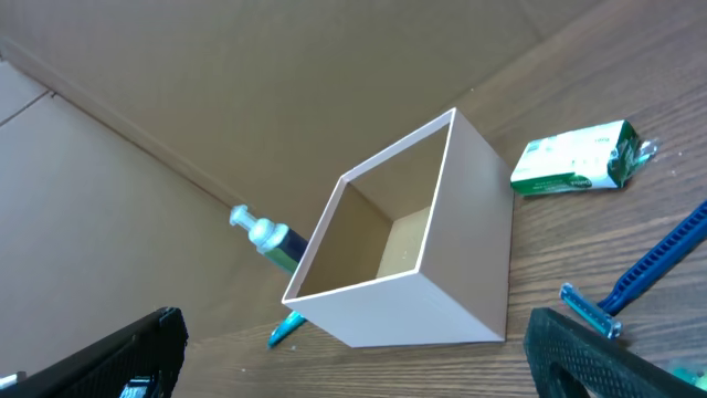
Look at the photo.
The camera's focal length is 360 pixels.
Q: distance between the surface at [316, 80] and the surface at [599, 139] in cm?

50.5 centimetres

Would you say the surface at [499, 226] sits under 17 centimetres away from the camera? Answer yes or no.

No

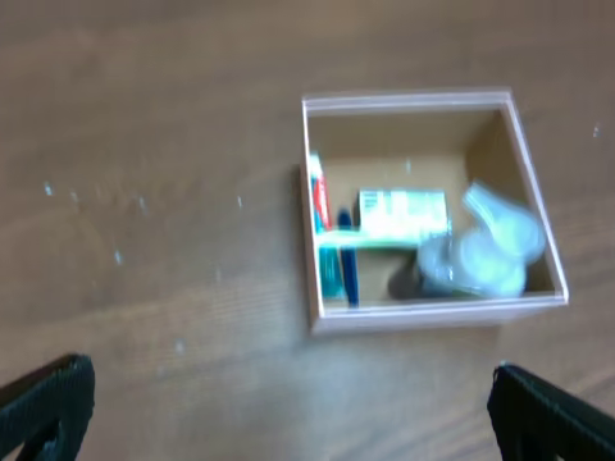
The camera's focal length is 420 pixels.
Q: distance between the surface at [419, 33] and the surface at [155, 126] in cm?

35.4 centimetres

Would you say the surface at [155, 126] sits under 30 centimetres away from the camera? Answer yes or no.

No

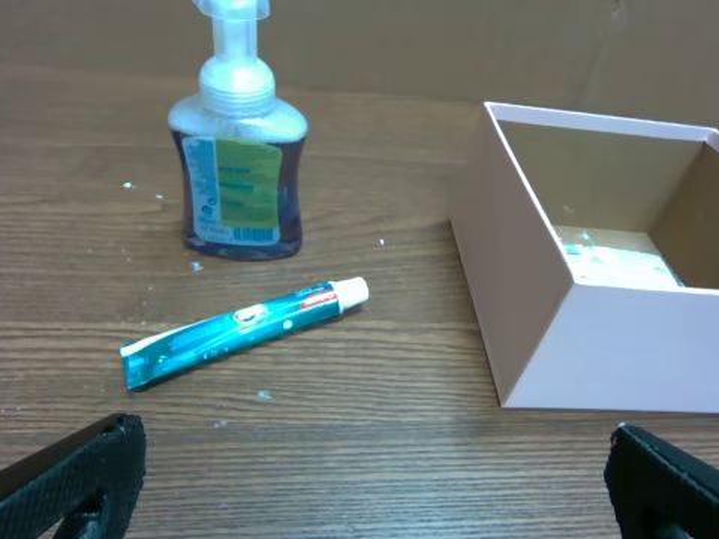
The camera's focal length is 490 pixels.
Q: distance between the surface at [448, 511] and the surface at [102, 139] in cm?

41.7 centimetres

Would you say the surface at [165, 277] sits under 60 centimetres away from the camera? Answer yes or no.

Yes

